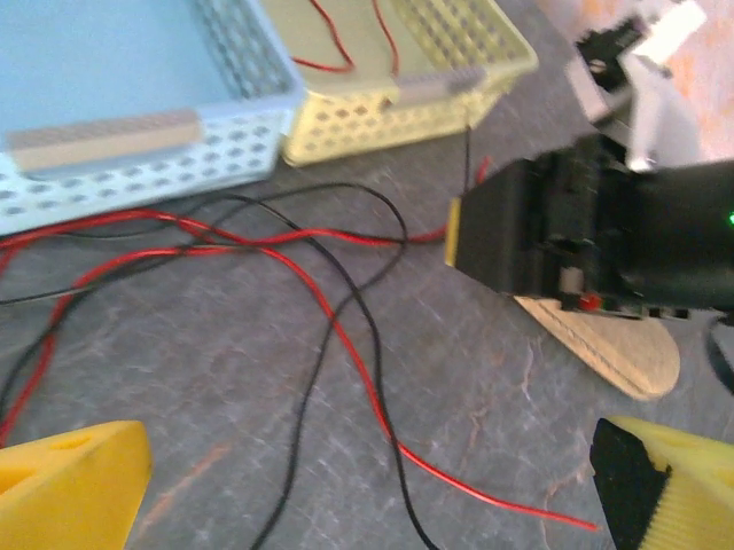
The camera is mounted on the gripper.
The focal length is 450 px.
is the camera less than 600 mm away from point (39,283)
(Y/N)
Y
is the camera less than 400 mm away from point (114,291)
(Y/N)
Y
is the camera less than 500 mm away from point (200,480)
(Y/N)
Y
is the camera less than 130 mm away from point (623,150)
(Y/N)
N
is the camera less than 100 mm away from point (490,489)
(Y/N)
N
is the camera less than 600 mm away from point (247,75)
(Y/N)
Y
